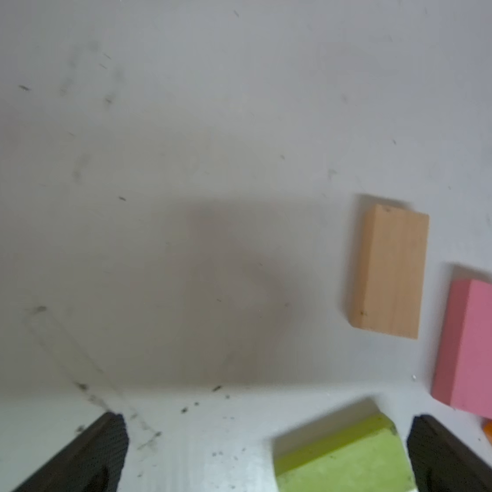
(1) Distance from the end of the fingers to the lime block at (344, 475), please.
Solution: The distance separating the lime block at (344, 475) from the fingertips is 0.066 m.
